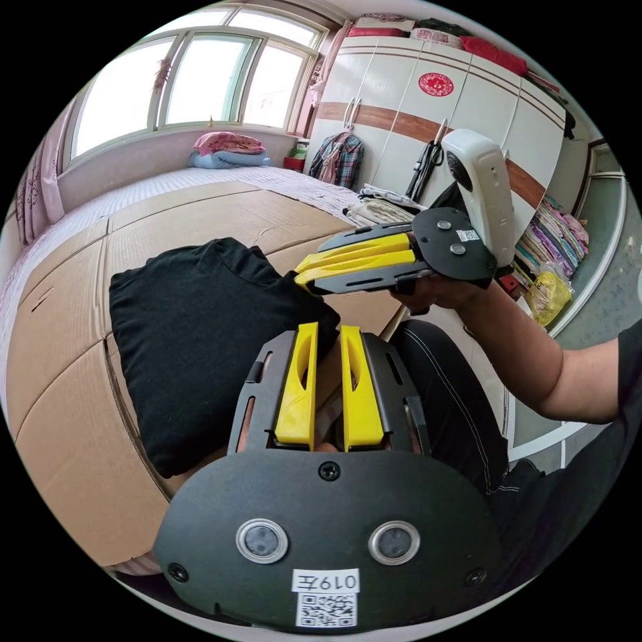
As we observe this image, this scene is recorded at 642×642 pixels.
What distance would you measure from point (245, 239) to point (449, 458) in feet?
2.284

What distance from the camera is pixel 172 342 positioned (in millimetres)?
203

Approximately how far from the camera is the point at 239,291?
279 millimetres

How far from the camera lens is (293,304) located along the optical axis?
0.264 meters

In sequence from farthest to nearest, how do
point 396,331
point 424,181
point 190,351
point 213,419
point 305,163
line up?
1. point 305,163
2. point 424,181
3. point 396,331
4. point 190,351
5. point 213,419

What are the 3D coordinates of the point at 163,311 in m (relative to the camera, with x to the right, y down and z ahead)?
(-0.249, -0.021, 0.231)

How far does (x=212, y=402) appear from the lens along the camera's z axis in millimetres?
157

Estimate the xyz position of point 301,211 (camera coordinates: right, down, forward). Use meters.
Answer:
(-0.086, -0.453, 0.668)

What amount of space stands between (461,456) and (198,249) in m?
0.689

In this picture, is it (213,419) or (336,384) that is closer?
(213,419)

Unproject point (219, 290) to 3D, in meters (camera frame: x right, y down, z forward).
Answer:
(-0.169, -0.057, 0.278)

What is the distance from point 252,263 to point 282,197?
2.166 feet

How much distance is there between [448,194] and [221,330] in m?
2.219

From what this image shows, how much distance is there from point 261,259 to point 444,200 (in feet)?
6.694

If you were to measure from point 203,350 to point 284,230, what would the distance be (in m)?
0.455

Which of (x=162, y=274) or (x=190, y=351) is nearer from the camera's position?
(x=190, y=351)

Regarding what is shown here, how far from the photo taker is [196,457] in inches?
5.28

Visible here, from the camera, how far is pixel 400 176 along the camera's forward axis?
5.475 feet

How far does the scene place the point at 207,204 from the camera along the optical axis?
1.935 feet

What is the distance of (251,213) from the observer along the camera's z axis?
0.576 m

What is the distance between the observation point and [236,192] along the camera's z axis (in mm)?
737

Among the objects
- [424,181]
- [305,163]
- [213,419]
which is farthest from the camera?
[305,163]

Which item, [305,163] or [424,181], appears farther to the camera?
[305,163]
